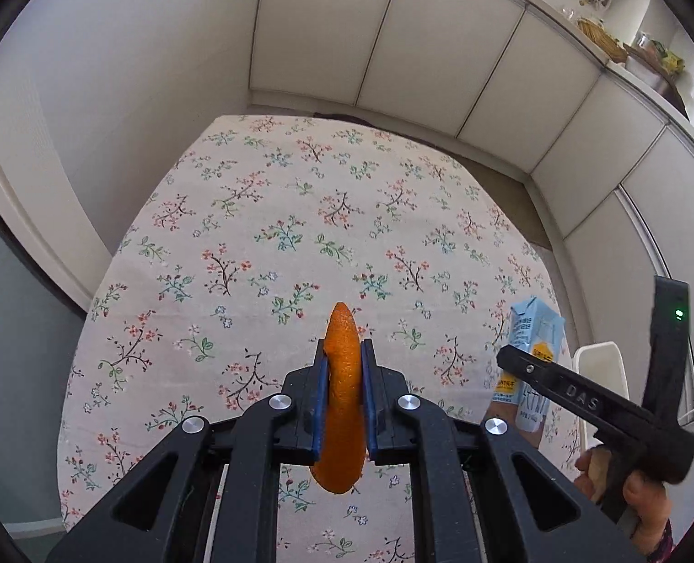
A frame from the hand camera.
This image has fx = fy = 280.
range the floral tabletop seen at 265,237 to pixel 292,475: 235 millimeters.
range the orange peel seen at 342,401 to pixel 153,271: 246 millimeters.
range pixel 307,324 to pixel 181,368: 124 millimeters.
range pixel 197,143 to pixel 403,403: 439 millimeters.
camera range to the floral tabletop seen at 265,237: 293 millimeters.
